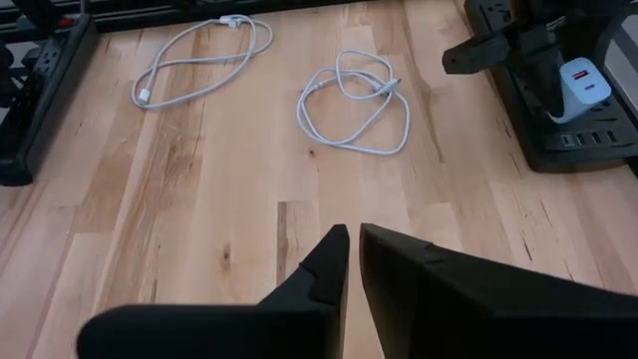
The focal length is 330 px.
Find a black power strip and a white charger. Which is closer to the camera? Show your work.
Black power strip: pixel (590, 144), depth: about 31.0 cm
White charger: pixel (585, 88), depth: about 28.2 cm
Compare the depths: 28.2 < 31.0
Closer to the camera: white charger
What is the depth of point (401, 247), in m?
0.076
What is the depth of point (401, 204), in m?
0.328
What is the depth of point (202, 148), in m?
0.389
